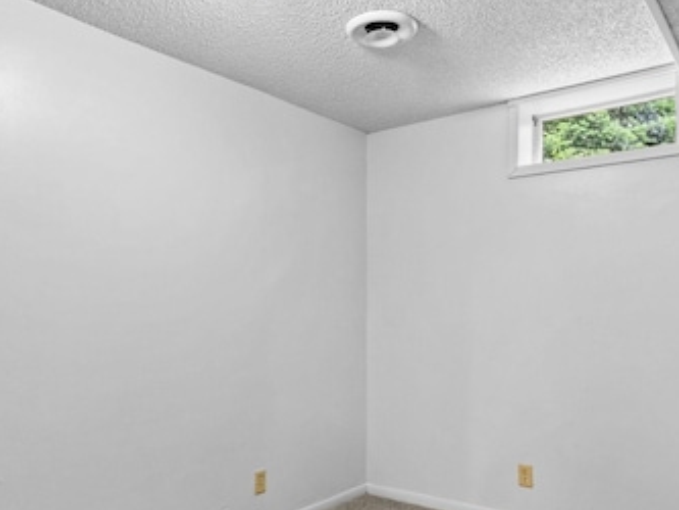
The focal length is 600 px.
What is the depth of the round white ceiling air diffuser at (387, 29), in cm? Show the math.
Endpoints: (345, 29), (419, 29)
Real size: about 27.1 cm
Apparent size = 419 - 345 = 74 px
Depth = focal length * real size / apparent size = 600 * 27.1 / 74 = 219.7 cm
